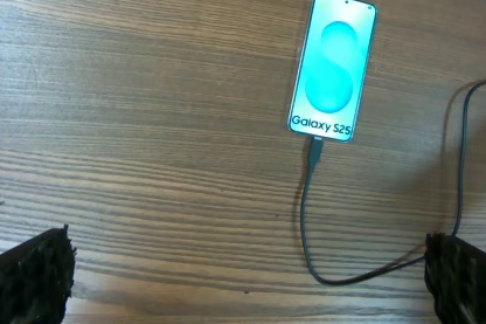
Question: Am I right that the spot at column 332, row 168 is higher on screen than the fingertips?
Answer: yes

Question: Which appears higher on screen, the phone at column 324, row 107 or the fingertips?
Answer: the phone at column 324, row 107

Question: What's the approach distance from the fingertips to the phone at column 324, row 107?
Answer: 28.7 cm

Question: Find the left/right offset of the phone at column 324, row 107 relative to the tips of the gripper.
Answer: right: 7.0 cm

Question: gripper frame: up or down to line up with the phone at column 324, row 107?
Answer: down

